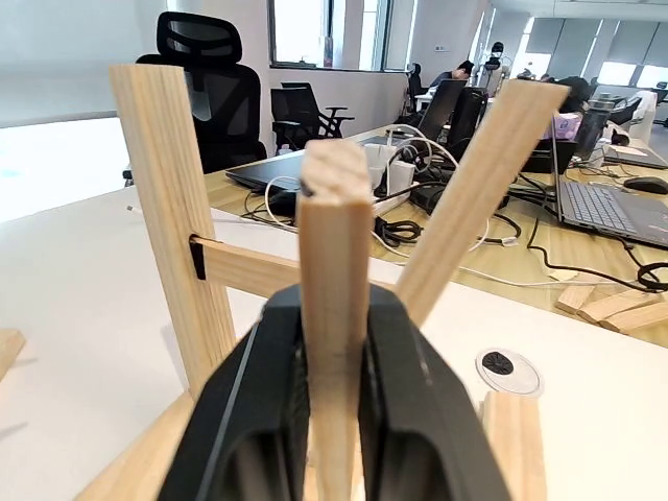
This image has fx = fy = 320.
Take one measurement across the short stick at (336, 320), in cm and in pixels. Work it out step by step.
Physical size ≈ 1.4 cm
Edge pixels: (302, 320), (365, 320)
Size in the image = 365 − 302 = 63 px
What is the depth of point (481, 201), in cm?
11.3
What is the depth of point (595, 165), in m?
1.052
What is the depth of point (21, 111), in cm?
117.8
